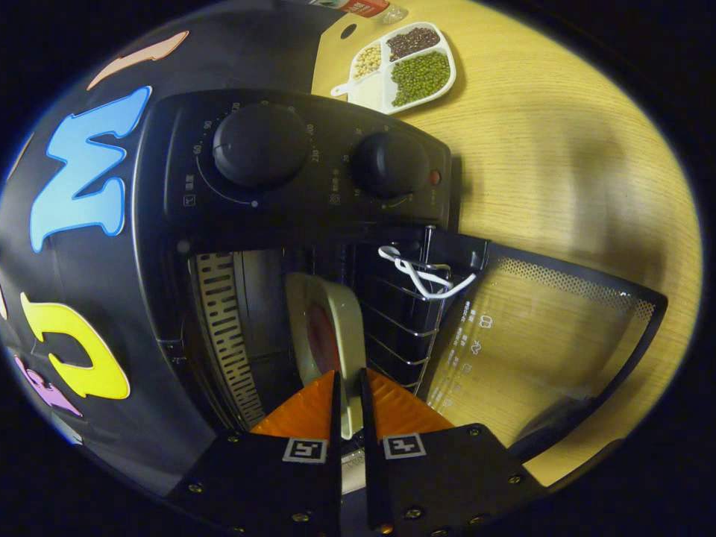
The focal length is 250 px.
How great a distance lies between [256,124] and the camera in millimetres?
60

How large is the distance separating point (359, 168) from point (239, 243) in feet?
0.205

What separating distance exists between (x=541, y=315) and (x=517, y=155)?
0.366ft

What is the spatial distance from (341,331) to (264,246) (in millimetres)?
70

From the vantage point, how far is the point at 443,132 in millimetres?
148

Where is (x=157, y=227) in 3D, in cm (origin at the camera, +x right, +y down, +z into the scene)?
(-7.1, -1.7, 6.2)

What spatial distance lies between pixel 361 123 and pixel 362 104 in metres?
0.156

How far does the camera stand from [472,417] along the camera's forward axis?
15.0 centimetres

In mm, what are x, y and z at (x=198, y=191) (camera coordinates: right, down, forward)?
(-56, -32, 66)

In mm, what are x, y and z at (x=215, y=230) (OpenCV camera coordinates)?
(-52, -16, 76)

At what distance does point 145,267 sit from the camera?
6.2 cm

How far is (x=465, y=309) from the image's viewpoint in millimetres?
162

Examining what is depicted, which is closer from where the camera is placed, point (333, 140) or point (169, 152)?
point (169, 152)

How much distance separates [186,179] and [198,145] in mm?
15

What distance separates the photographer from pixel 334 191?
97 millimetres

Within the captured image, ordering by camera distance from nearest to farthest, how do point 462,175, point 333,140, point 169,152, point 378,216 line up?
point 169,152 < point 333,140 < point 378,216 < point 462,175

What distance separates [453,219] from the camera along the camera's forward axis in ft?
0.532

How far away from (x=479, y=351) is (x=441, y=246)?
9.7cm

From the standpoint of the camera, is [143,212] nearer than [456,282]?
Yes

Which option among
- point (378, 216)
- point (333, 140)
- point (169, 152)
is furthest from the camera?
point (378, 216)

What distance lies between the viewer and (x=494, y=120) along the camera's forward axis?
11.1 centimetres

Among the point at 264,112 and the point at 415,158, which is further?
the point at 415,158

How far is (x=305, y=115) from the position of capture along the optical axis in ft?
0.257
